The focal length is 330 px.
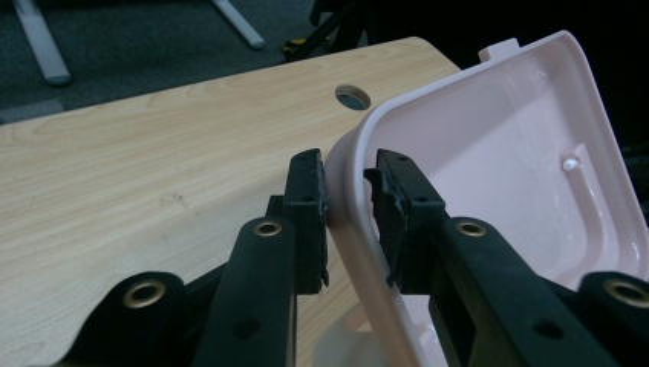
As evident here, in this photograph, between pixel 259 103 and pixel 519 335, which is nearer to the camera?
pixel 519 335

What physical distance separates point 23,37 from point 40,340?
1.453m

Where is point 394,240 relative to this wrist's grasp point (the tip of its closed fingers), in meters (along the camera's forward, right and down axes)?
(-0.022, 0.009, 0.014)

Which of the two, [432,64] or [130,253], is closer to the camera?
[130,253]

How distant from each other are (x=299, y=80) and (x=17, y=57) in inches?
49.48

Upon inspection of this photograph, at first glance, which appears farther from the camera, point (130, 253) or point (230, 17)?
point (230, 17)

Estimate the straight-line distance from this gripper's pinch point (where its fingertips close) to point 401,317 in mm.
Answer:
42

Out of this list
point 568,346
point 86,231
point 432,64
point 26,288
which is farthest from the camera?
point 432,64

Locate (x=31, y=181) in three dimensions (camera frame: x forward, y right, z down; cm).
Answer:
(25.4, -22.6, -0.2)

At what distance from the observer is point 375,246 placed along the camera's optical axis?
0.318 feet

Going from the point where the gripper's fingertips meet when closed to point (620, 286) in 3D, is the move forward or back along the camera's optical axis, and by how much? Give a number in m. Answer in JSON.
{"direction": "back", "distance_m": 0.049}

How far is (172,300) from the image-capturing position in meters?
0.058

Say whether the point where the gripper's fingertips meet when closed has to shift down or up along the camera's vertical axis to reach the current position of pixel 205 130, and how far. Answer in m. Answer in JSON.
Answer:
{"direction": "up", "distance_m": 0.055}

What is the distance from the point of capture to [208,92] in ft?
1.188

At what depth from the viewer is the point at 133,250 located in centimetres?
24.7

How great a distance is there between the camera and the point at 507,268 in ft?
0.205

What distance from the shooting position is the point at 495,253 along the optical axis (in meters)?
0.067

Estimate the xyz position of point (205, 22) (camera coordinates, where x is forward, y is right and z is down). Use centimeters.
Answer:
(151.4, -54.5, -74.2)

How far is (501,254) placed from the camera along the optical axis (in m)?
0.066

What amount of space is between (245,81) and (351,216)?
0.333 meters

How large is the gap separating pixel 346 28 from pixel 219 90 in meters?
1.213

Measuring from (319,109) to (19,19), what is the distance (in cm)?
147.0

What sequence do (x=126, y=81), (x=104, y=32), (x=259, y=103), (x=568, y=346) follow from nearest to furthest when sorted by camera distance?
(x=568, y=346), (x=259, y=103), (x=126, y=81), (x=104, y=32)

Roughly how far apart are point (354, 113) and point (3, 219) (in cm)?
33.8

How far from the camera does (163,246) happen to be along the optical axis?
254 millimetres

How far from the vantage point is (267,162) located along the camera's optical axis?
0.329 m

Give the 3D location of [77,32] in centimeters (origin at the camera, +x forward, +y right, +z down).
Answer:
(125.5, -94.2, -57.6)
